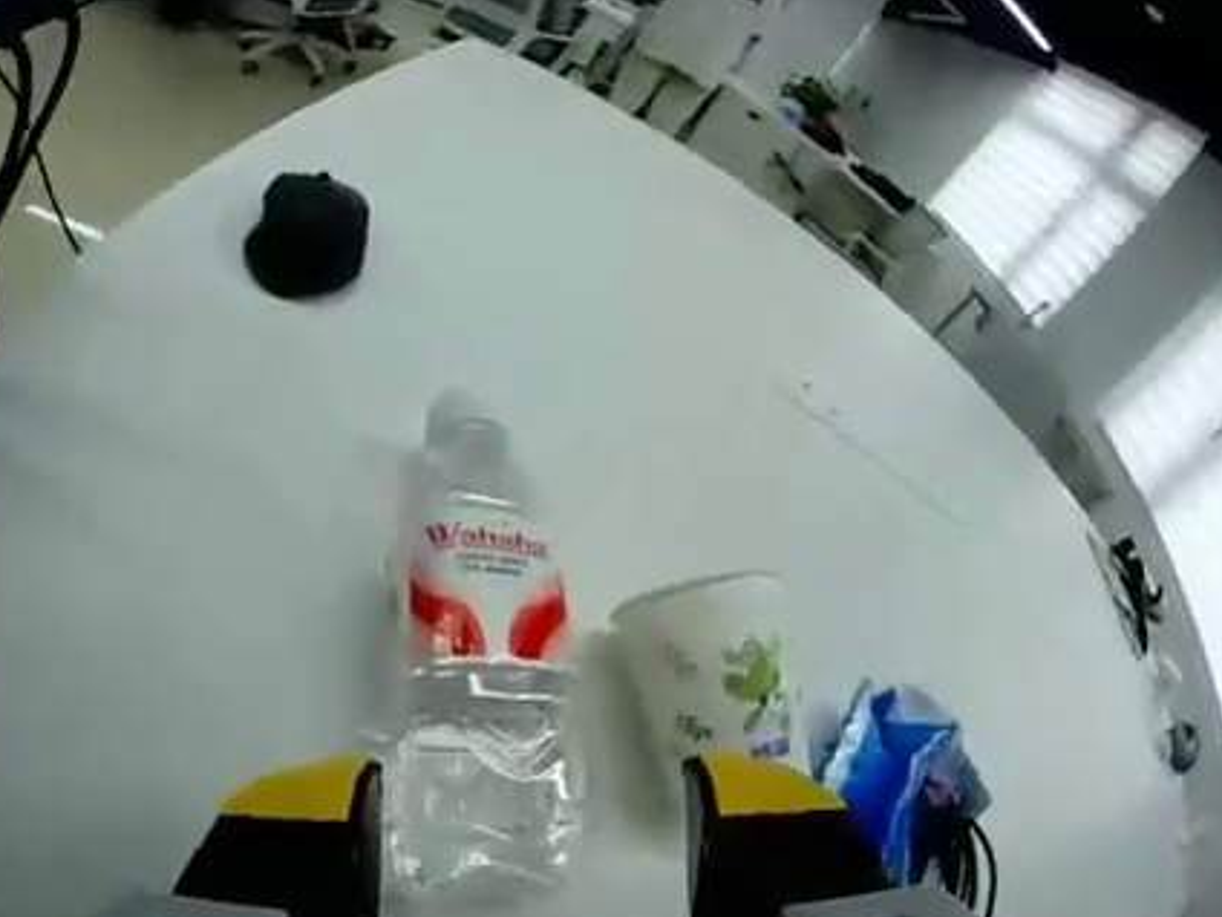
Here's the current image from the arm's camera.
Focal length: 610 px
In a mirror-image copy of the picture, is the plastic bottle at (x=485, y=800) farther left than the paper cup?
No
If the picture were mirrored horizontally, on which side of the plastic bottle at (x=485, y=800) would the paper cup show up, left or right?
Left
After a quarter turn clockwise of the image, which of the paper cup or the plastic bottle at (x=485, y=800) lies closer to the right edge?
The paper cup
